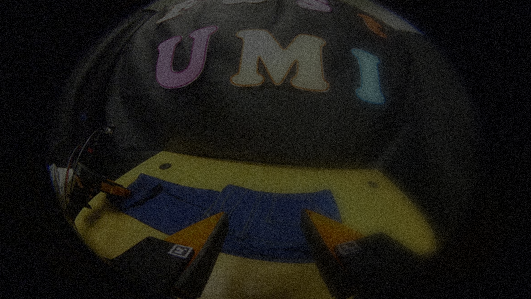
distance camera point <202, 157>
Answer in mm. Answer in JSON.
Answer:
{"estimate_mm": 609}
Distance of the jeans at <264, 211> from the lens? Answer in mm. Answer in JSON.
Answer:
{"estimate_mm": 296}
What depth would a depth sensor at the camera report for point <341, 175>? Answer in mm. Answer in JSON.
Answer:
{"estimate_mm": 529}
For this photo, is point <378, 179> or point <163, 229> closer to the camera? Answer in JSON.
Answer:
{"estimate": "point <163, 229>"}
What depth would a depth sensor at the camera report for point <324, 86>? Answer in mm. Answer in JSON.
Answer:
{"estimate_mm": 447}
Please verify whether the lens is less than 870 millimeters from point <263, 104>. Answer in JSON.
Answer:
{"estimate": true}
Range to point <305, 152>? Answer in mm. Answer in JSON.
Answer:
{"estimate_mm": 560}
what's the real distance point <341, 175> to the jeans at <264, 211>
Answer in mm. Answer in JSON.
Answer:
{"estimate_mm": 396}
